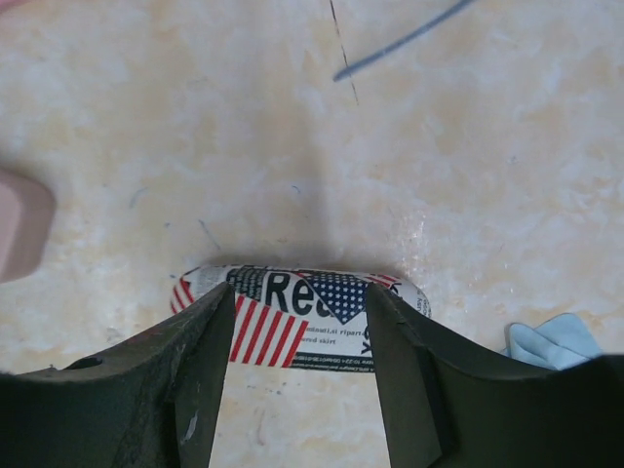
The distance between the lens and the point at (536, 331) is 25 centimetres.
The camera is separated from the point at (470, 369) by 7 centimetres.
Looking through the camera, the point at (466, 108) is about 24 centimetres away.
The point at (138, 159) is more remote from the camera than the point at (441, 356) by 17 centimetres.
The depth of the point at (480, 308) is 25 centimetres.
